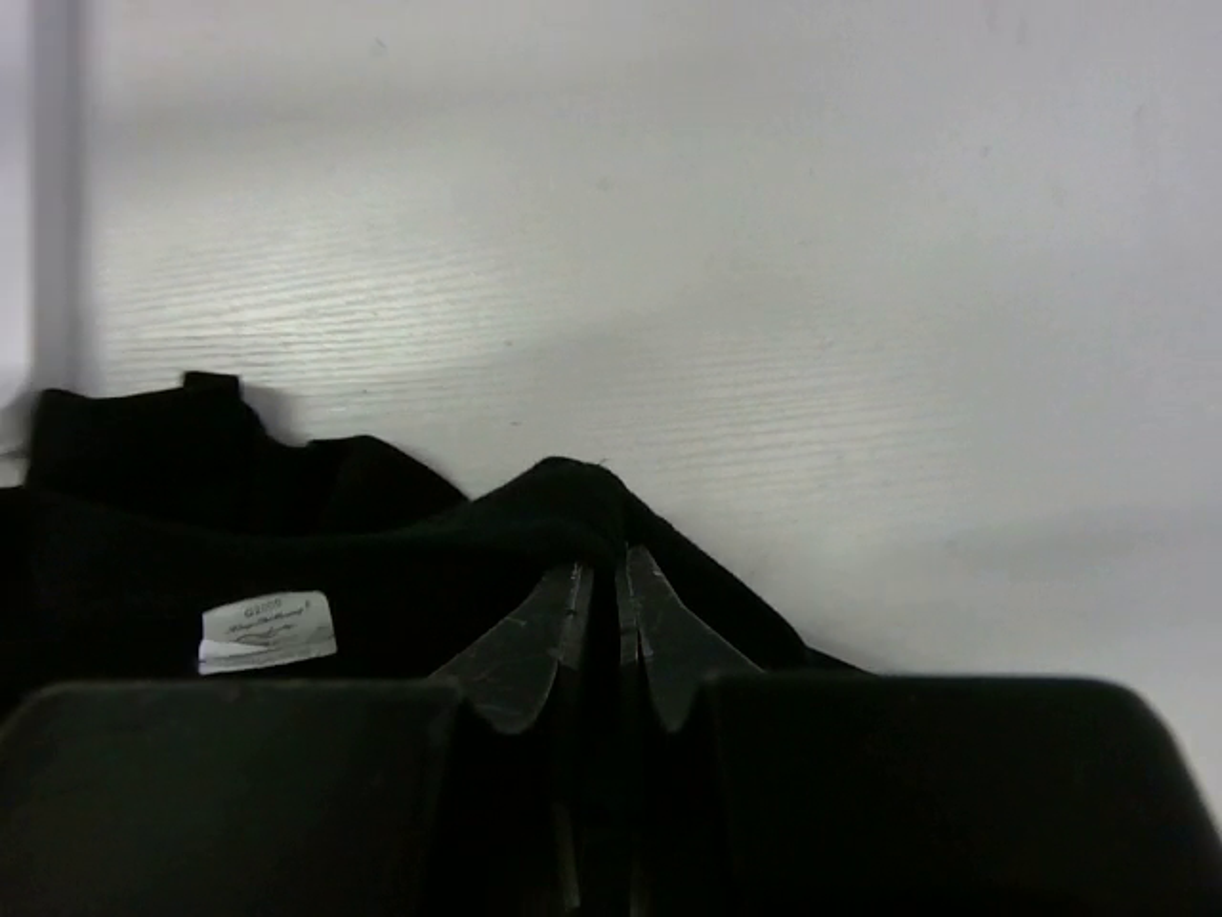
From the image, the width of the small pale label is estimated at 1.9 cm.
Tip to tip, the small pale label measures about 3.6 cm.
Looking through the camera, the small pale label is about 20.5 cm away.
The image puts the black fabric t-shirt at a depth of 21.3 cm.
